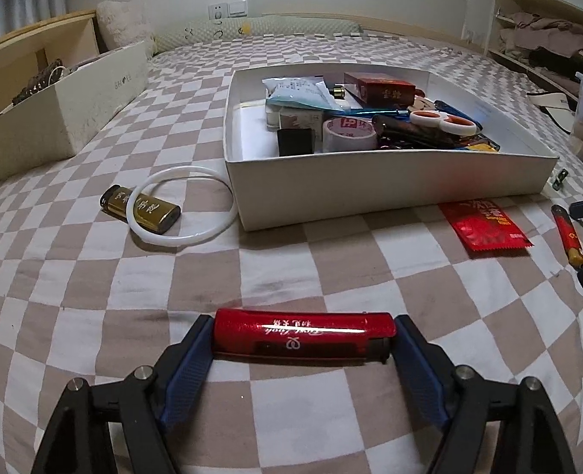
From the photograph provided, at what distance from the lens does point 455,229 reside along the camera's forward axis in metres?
0.15

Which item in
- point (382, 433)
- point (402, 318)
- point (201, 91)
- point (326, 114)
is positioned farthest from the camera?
point (201, 91)

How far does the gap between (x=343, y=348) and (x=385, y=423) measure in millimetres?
37

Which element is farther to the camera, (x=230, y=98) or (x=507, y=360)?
(x=230, y=98)

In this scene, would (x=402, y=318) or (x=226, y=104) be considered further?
(x=226, y=104)

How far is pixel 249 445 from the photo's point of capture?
0.243 ft

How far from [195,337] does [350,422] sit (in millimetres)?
68

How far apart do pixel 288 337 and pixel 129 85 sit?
0.53m

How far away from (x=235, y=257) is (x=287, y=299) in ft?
0.13

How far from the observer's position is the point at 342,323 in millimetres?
103

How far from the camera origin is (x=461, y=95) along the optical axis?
277 millimetres

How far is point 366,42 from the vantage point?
73.2cm

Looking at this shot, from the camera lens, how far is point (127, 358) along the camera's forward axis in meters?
0.10

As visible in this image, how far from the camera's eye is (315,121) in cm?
21.3

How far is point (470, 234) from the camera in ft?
0.47

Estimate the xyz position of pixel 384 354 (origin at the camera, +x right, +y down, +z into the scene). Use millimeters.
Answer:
(39, 49, 97)

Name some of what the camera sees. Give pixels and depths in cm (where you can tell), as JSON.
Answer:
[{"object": "gold lighter", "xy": [142, 209], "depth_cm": 15.8}, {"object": "shallow white cardboard box", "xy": [389, 183], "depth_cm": 14.6}, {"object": "glossy red cylindrical lighter", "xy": [301, 333], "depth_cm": 10.0}, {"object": "brown-and-white checked bedsheet", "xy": [304, 265], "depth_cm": 13.7}, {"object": "white plastic ring", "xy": [182, 209]}]

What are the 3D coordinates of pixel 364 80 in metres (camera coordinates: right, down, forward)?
(0.073, -0.161, 0.226)
